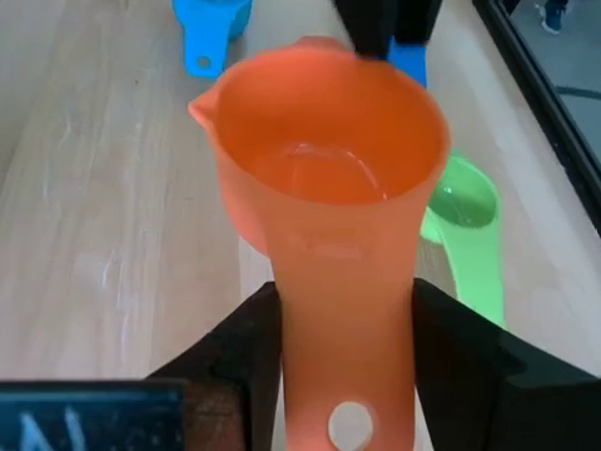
Measured in 3D, the distance from the point at (488, 167) to the point at (511, 80) is 14.8 centimetres.
The point at (388, 117) lies at roughly 14.7 centimetres from the camera.
The z-distance from the camera to the point at (488, 167) is 35.0 centimetres.
